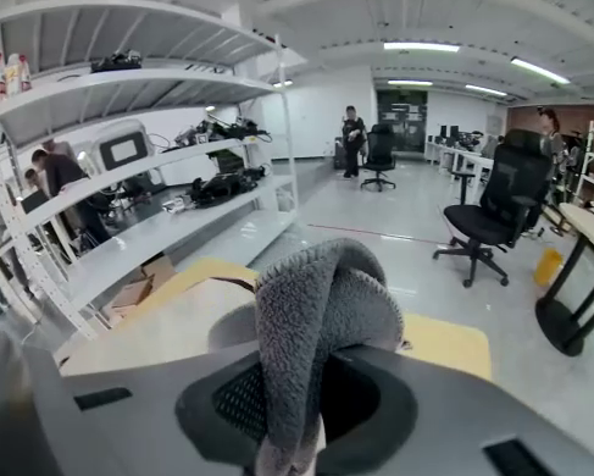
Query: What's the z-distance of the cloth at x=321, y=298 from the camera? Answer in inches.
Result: 2.7 inches.
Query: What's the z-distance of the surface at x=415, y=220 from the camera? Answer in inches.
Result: 79.8 inches.
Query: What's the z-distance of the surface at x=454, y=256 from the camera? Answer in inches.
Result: 54.2 inches.
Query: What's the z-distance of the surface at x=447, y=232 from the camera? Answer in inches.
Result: 67.5 inches.
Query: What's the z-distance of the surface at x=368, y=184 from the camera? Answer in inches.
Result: 132.3 inches.
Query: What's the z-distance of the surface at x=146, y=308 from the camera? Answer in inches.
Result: 12.4 inches.
